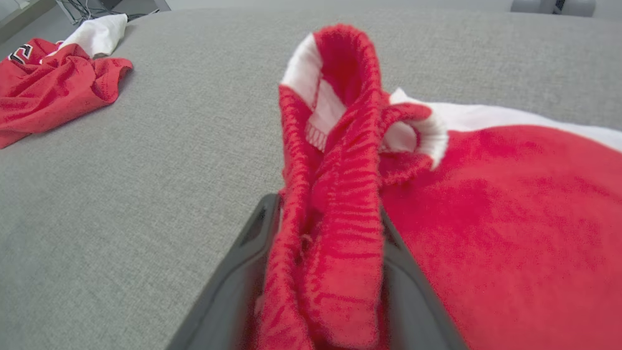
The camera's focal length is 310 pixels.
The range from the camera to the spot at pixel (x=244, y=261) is 8.1 centimeters.
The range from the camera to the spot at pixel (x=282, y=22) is 32.5 centimeters.
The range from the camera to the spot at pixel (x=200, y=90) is 26.8 centimeters.
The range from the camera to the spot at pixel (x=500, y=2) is 46.3 centimeters.
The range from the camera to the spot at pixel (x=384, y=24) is 26.8 centimeters.
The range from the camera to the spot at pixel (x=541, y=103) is 16.5 centimeters.
